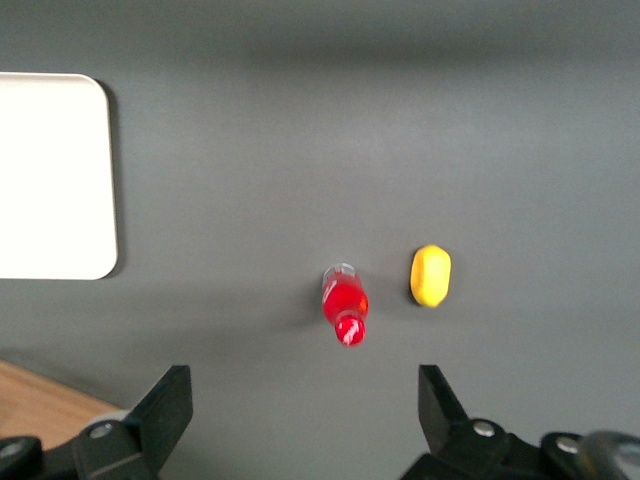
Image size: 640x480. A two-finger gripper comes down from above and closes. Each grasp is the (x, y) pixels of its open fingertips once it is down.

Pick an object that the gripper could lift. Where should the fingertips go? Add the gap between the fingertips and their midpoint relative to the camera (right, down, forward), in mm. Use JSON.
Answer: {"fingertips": [[321, 320], [373, 305]], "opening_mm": 53, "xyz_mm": [23, 72, 386]}

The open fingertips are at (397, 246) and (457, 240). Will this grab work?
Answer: No

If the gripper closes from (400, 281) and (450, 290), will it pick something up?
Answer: Yes

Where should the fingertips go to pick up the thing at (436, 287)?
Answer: [[403, 272], [451, 276]]

